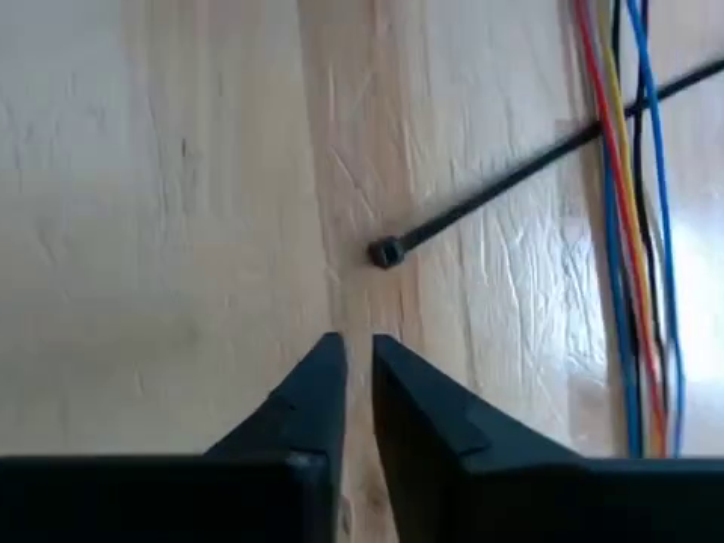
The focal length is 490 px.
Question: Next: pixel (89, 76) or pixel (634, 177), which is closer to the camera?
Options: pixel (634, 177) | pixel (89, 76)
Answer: pixel (89, 76)

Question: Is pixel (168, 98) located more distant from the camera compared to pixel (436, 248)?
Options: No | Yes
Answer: No

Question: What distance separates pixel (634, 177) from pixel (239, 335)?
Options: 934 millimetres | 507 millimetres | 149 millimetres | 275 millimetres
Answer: 149 millimetres

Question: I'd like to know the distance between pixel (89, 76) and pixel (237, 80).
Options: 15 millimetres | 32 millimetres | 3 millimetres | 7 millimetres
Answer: 32 millimetres

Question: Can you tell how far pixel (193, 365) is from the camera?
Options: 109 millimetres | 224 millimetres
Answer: 109 millimetres

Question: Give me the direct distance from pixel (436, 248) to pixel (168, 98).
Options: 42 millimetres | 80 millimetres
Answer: 80 millimetres

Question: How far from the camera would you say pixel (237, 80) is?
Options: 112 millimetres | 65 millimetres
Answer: 112 millimetres

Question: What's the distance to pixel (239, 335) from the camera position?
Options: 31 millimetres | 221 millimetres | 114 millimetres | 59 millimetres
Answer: 114 millimetres

